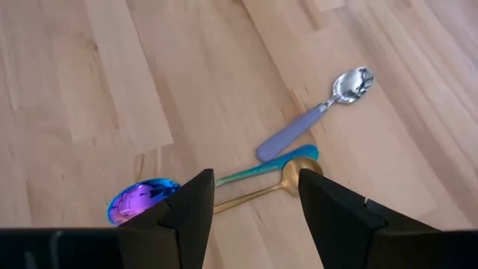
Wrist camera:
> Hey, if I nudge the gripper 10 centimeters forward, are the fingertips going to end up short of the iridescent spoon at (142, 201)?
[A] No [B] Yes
A
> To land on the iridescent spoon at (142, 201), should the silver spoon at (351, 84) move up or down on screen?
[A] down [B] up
A
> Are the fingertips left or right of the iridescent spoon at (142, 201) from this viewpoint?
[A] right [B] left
A
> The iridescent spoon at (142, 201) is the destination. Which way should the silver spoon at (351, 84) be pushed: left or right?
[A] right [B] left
B
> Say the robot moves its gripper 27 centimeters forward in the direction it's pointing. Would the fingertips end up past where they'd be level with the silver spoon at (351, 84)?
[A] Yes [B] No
A
